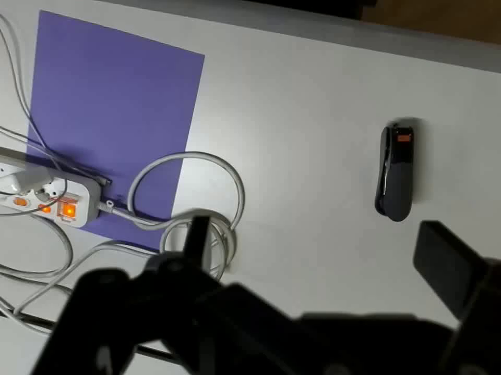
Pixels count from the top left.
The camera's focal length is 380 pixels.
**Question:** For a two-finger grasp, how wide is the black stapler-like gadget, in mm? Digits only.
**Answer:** 43

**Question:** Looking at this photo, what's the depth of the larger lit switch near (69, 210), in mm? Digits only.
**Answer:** 604

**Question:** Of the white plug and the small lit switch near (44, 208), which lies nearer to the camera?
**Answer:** white plug

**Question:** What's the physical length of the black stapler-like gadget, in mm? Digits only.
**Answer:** 128

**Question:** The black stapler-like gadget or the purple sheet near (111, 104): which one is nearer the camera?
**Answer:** black stapler-like gadget

